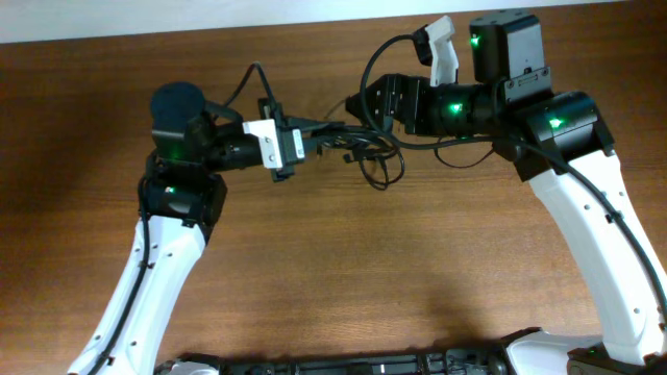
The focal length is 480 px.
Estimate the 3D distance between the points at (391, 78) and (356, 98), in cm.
6.4
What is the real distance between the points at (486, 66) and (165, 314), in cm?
40.4
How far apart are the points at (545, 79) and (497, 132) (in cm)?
7.4
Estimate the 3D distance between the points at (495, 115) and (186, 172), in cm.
34.1
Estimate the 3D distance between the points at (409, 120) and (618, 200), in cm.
22.1
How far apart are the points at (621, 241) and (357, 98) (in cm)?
31.3
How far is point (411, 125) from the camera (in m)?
0.533
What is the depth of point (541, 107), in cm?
43.3
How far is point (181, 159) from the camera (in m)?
0.518
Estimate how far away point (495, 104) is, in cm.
49.4
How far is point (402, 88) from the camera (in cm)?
53.8
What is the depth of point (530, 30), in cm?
43.8
